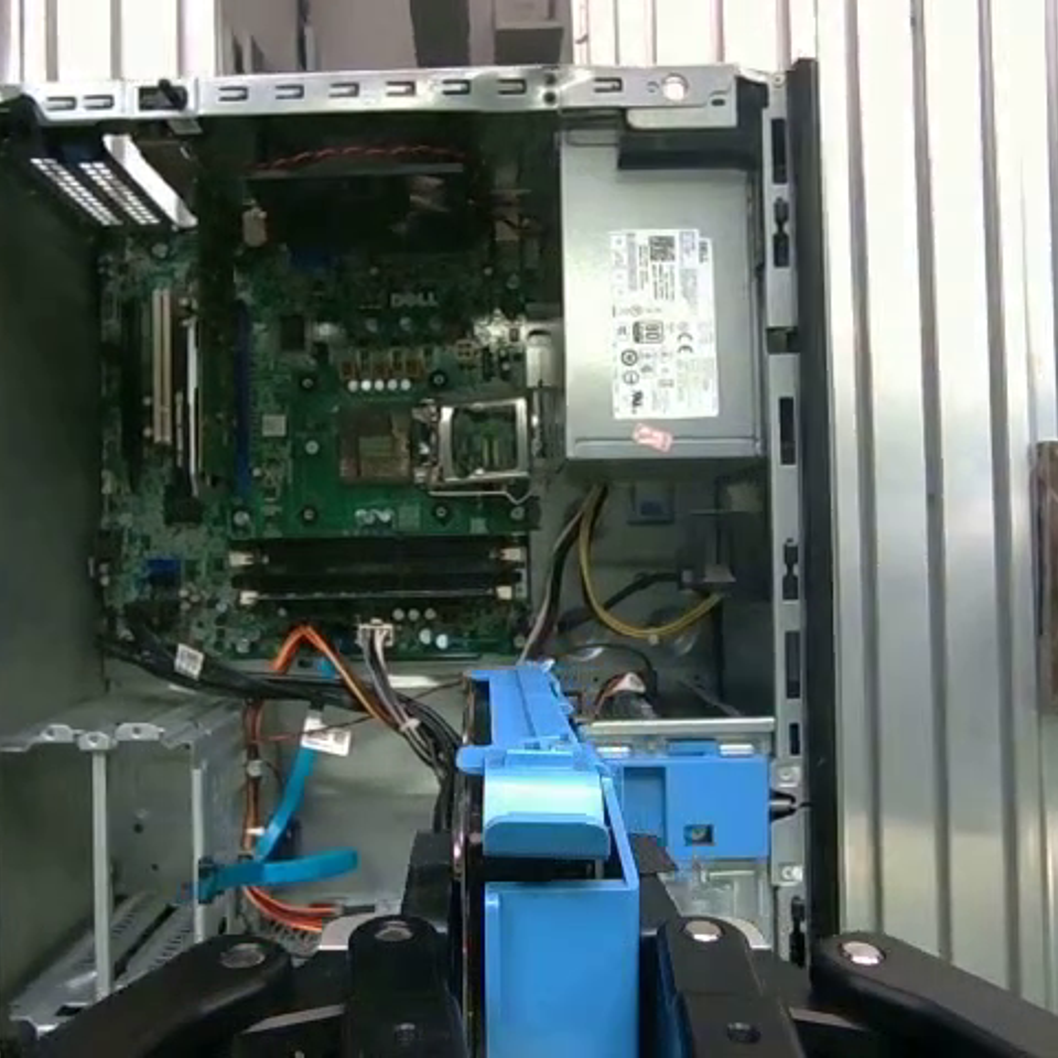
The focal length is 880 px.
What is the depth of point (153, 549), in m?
0.493
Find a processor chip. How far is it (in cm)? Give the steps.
Location: (375, 435)
Edges: (375, 408), (375, 481)
Size in pixels = 481 - 408 = 73 px
Real size ≈ 4.1 cm
Distance from the camera = focal length × real size / size in pixels = 880 × 4.1 / 73 = 49.4 cm
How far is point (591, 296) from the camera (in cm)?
35.4
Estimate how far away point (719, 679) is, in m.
0.486
